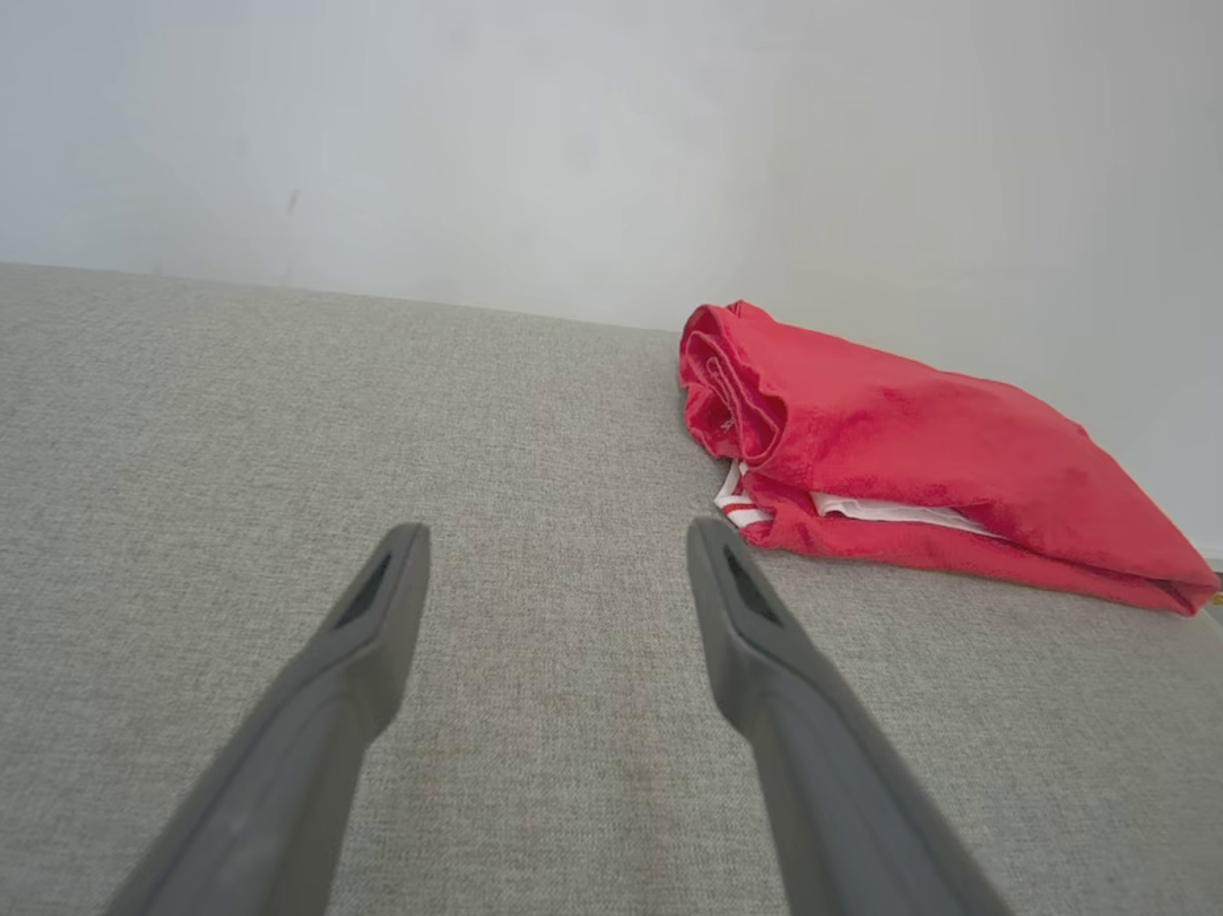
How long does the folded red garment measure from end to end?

End to end, the folded red garment spans about 22.2 centimeters.

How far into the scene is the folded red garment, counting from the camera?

By my estimate, the folded red garment is 24.6 centimeters from the camera.

